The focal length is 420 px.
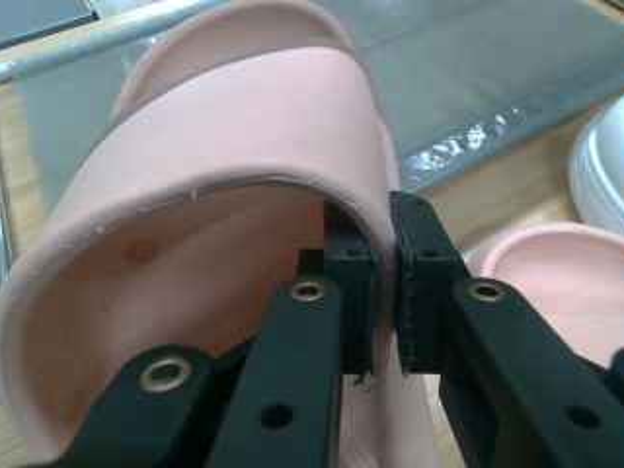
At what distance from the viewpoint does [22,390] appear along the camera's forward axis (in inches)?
3.75

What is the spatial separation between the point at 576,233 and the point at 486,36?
8.30 inches

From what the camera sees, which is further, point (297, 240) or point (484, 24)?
point (484, 24)

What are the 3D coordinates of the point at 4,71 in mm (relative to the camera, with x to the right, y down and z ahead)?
(-230, -123, 335)

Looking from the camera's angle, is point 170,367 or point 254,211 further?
point 254,211

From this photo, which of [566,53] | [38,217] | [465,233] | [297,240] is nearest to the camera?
[297,240]

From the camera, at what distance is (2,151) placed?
0.293 meters

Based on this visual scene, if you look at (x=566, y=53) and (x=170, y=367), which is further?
(x=566, y=53)

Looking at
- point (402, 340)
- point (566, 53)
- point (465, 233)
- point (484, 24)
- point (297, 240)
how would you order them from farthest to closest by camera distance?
point (484, 24) > point (566, 53) > point (465, 233) > point (297, 240) > point (402, 340)

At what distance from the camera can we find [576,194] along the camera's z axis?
8.37 inches

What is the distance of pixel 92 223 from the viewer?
8.4cm

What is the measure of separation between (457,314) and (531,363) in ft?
0.054

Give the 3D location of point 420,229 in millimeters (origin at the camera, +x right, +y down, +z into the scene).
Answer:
(24, -1, 92)

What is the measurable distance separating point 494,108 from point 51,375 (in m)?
0.276

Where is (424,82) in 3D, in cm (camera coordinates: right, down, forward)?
(8.0, -10.7, 29.3)

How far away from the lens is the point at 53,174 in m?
0.277

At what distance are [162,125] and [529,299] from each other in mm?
159

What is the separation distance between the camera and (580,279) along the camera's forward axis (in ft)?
0.582

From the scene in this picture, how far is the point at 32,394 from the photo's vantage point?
0.097 metres

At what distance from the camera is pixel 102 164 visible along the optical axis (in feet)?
0.321

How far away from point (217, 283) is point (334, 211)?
0.051 m

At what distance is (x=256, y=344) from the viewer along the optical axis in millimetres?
64

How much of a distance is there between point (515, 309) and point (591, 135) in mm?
191
